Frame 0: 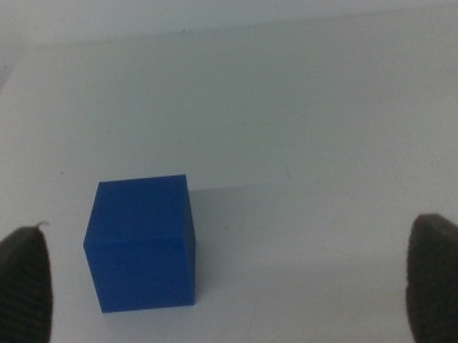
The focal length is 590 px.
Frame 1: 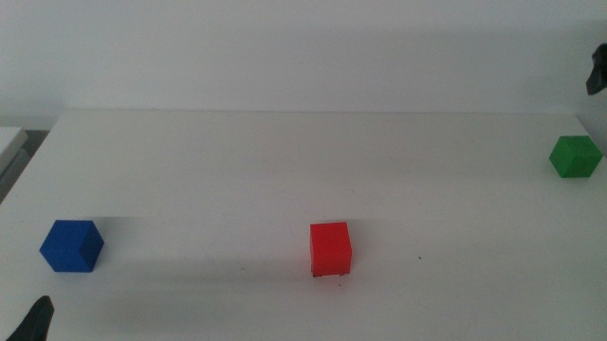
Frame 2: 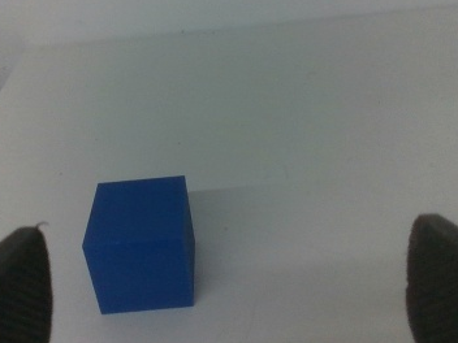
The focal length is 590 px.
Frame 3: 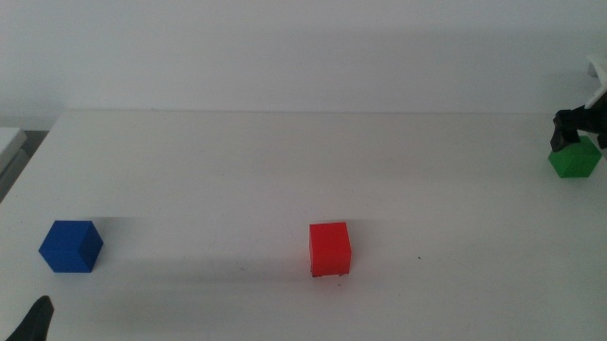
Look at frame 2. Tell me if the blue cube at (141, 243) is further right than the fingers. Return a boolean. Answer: false
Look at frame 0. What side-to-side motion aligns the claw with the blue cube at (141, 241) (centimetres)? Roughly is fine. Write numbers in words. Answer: four centimetres left
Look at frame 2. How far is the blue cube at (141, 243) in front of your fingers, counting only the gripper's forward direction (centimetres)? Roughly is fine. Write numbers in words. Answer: fourteen centimetres
